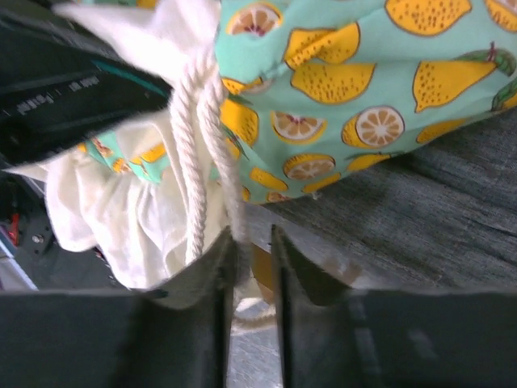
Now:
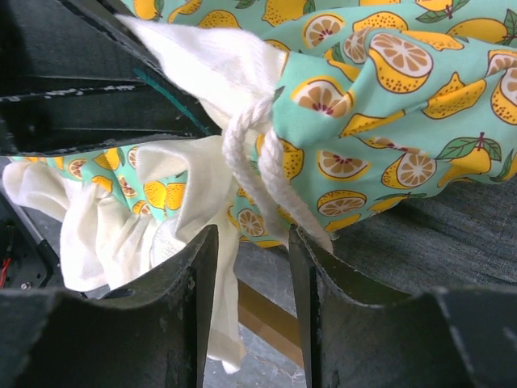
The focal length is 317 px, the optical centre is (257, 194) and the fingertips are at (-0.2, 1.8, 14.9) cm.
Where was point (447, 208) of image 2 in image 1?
[441, 153]
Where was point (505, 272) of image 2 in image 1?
[497, 221]
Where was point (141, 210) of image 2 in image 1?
[122, 168]
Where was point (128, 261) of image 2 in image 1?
[114, 221]
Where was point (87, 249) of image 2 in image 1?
[72, 212]
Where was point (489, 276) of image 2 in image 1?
[480, 223]
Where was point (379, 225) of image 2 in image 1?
[367, 173]
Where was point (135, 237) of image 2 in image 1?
[118, 196]
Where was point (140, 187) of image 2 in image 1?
[115, 146]
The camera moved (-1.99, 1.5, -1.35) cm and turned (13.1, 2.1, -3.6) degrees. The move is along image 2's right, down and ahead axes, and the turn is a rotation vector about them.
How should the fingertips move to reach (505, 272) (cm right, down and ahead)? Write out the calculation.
In image 1: (497, 221)
Lens distortion: small
With the camera's turn undone = (497, 221) rotated by (-13.1, -2.1, 3.6) degrees = (487, 310)
Disparity in y = 310 - 272 = 38 px
Pixels from centre = 310 - 194 = 116 px
Depth = (focal length × move down - pixels from centre × move ahead) / disparity = (317 × 1.5 - 116 × (-1.35)) / 38 = (475.5 - (-156.6)) / 38 = 632.1 / 38 = 16.6 cm
Right of the camera ≈ 13.2 cm
Down from the camera ≈ 4.2 cm
Offset = (right, down, depth) - fingertips = (13.2, 4.2, 16.6) - (-0.2, 1.8, 14.9) = (13.4, 2.4, 1.7) cm
Would the fingertips close on that exact spot? no
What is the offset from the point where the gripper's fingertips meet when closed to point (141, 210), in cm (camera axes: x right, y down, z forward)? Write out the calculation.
In image 1: (122, 168)
Lens distortion: small
With the camera's turn undone = (122, 168) rotated by (-13.1, -2.1, 3.6) degrees = (107, 232)
Disparity in x = 107 - 141 = -34 px
Pixels from centre = 107 - 257 = -150 px
Depth = (focal length × move right - pixels from centre × move ahead) / disparity = (317 × (-1.99) - (-150) × (-1.35)) / (-34) = (-630.83 - 202.5) / (-34) = -833.33 / (-34) = 24.5 cm
Right of the camera = (x - centre x) × depth / focal length = (141 - 257) × 24.5 / 317 = -9.0 cm
Down from the camera = (y - centre y) × depth / focal length = (210 - 194) × 24.5 / 317 = 1.2 cm
Offset = (right, down, depth) - fingertips = (-9.0, 1.2, 24.5) - (-0.2, 1.8, 14.9) = (-8.8, -0.6, 9.6) cm
Would the fingertips close on that exact spot? no
